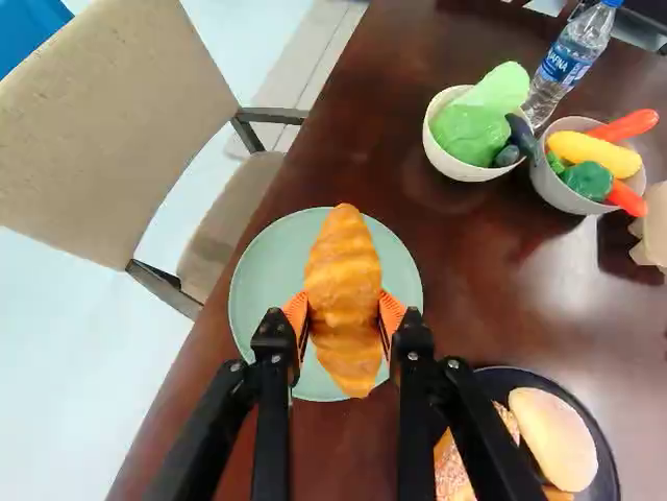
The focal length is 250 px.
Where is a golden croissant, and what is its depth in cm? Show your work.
Location: (344, 271)
Edges: (341, 204), (344, 391)
Span in the image = sqrt((344 - 341)^2 + (391 - 204)^2) = 187 px
True span ≈ 13.9 cm
Distance from the camera = focal length * true span / span in the image = 250 * 13.9 / 187 = 18.6 cm
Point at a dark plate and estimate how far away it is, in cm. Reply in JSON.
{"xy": [498, 381], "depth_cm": 31.6}
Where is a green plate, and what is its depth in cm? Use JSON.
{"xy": [267, 277], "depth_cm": 35.2}
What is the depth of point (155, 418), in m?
0.296
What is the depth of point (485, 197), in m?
0.416
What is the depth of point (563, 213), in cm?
41.2
